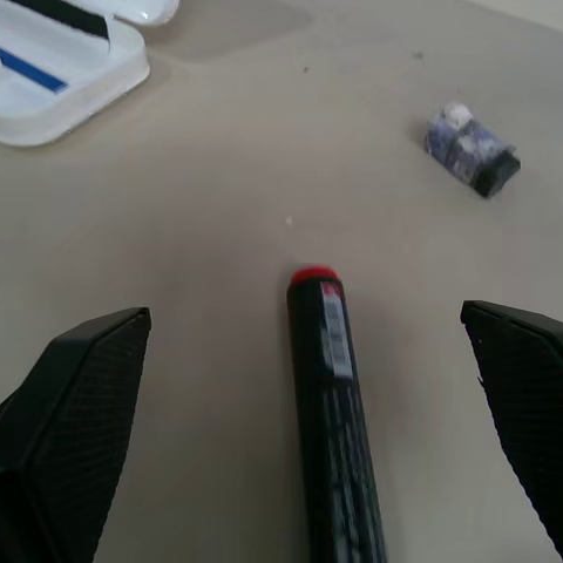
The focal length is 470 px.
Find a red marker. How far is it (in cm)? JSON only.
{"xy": [329, 386], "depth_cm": 13.4}
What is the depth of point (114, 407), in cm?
7.9
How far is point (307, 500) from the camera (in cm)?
12.0
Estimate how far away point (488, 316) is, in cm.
9.2
